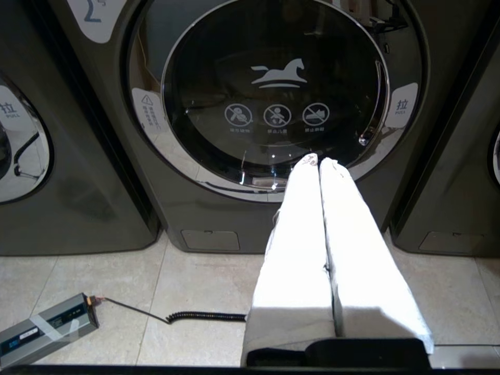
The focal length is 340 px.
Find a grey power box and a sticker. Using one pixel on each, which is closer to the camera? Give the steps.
Grey power box: at (45, 332), depth ~ 88.2 cm
Sticker: at (89, 17), depth ~ 49.7 cm
Depths: 49.7 < 88.2
Closer: sticker
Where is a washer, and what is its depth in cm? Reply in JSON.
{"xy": [49, 198], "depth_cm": 84.0}
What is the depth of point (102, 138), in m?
0.747
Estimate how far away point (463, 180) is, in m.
0.810
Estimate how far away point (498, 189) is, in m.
0.813
